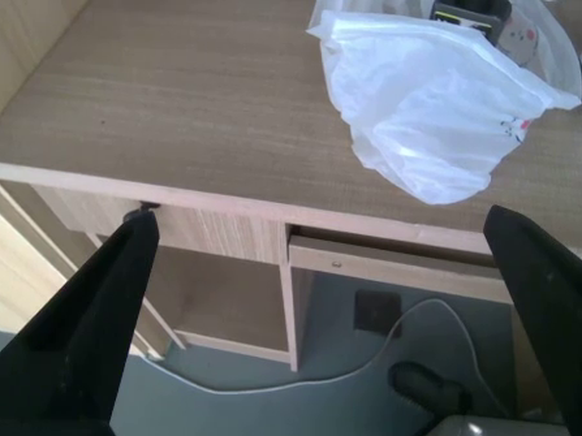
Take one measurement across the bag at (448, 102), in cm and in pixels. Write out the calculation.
True size ≈ 20.0 cm
Edge pixels: (332, 102), (580, 102)
Size in pixels = 580 − 332 = 248 px
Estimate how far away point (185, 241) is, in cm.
48.1
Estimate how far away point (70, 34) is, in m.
0.50
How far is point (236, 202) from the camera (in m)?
0.37
